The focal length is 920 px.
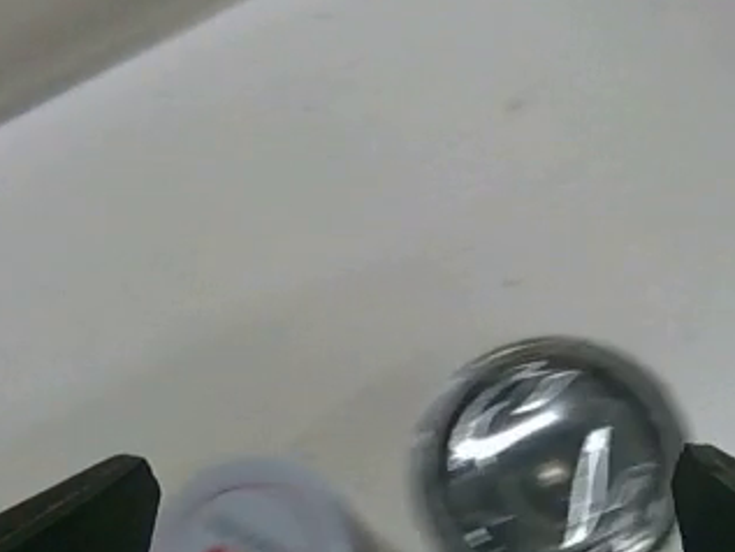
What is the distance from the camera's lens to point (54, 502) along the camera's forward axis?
119 millimetres

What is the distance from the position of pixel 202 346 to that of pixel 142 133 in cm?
12.7

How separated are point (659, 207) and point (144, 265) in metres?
0.23

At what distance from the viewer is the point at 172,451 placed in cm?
37.3

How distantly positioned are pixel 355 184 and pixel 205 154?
80mm

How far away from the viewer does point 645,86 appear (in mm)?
401

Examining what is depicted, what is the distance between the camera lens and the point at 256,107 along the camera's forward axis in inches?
17.80

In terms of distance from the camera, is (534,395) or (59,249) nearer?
(534,395)

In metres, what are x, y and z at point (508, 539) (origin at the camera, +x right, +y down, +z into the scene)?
(0.031, 0.058, 0.194)

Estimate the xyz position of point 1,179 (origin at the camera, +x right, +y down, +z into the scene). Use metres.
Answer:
(-0.181, -0.047, 0.472)

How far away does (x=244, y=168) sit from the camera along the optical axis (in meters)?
0.43

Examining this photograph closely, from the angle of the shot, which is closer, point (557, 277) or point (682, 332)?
point (682, 332)

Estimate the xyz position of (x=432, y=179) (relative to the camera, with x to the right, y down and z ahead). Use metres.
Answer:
(0.029, -0.042, 0.405)

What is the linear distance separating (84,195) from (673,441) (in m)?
0.34

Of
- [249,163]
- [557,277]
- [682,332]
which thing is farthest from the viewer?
[249,163]

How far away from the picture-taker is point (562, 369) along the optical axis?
20.6cm

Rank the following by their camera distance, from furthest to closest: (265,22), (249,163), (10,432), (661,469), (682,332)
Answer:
(265,22) → (249,163) → (10,432) → (682,332) → (661,469)

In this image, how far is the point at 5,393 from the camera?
0.41 meters

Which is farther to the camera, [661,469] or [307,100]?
[307,100]

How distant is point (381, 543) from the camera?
1.089ft

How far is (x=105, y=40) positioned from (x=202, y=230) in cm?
14.1

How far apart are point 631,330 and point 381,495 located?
115mm

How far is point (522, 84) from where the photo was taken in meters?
0.42
